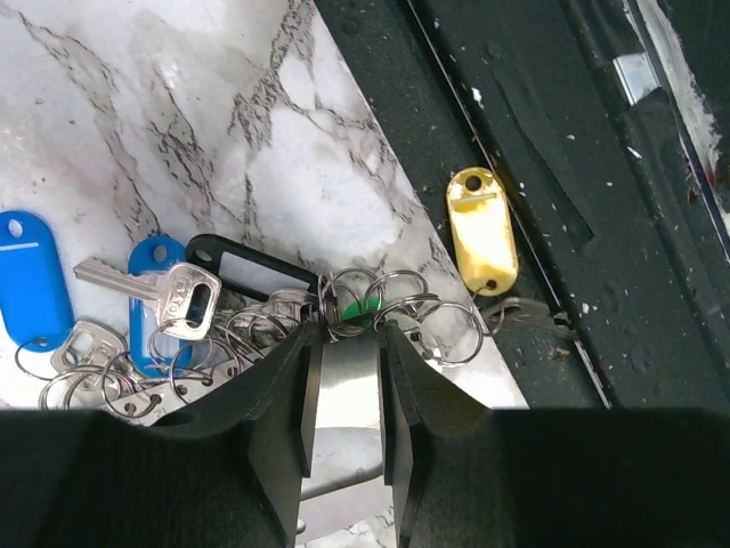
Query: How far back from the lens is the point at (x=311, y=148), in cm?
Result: Approx. 15 centimetres
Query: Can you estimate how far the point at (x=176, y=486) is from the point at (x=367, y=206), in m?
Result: Approx. 0.12 metres
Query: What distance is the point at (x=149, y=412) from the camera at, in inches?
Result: Approx. 6 inches
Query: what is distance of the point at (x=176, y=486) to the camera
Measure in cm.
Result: Approx. 5 centimetres
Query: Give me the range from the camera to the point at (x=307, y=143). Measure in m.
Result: Approx. 0.15 metres
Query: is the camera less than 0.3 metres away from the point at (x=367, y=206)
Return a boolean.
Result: True
